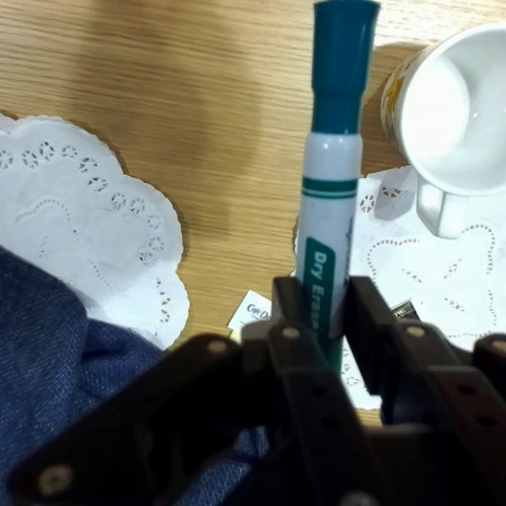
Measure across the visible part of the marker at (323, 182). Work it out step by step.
Real size ≈ 1.6 cm
Edges: (302, 180), (356, 186)
Size in pixels = sqrt((356 - 302)^2 + (186 - 180)^2) = 54 px
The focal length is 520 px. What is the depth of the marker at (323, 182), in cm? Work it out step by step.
Depth = focal length * real size / size in pixels = 520 * 1.6 / 54 = 15.4 cm
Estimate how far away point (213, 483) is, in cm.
43.2
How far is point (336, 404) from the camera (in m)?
0.093
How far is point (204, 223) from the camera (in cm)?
40.3
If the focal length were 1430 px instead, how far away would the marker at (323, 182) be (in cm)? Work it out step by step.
Depth = focal length * real size / size in pixels = 1430 * 1.6 / 54 = 42.4 cm
